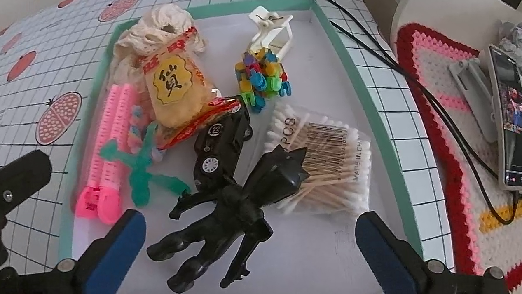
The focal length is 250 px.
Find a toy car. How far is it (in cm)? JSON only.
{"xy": [219, 143], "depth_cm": 15.4}
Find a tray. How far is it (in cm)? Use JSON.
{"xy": [311, 281], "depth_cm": 13.8}
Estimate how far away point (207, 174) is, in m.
0.141
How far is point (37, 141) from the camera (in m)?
0.204
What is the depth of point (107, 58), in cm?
22.0
